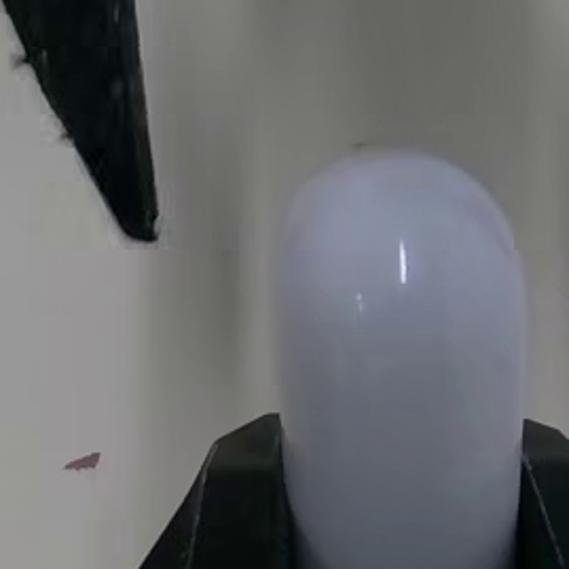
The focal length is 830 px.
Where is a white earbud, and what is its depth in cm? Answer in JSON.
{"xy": [398, 303], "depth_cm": 6.3}
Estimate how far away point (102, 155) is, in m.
0.075
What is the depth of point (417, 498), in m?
0.064
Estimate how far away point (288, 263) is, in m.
0.070
